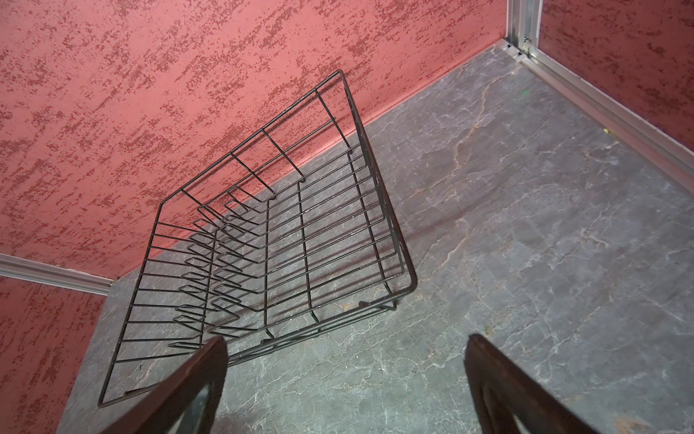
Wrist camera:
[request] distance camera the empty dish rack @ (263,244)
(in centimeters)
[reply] Somewhere near 46.6 cm.
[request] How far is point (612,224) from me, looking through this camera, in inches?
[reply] Close to 9.3 in.
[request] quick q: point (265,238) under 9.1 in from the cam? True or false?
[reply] false
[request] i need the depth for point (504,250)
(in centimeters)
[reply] Estimated at 27.1 cm.
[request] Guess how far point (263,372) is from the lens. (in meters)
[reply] 0.351 m or so.
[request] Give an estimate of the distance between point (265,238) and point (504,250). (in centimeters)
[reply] I get 38.6 cm.
